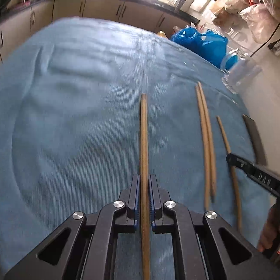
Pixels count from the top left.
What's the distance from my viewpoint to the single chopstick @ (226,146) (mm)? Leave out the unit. 205
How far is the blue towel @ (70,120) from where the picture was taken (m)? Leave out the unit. 0.128
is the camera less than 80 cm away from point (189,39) yes
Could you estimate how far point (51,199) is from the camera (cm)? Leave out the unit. 9.0
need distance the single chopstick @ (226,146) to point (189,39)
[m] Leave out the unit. 0.604
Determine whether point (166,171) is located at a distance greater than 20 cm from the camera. no
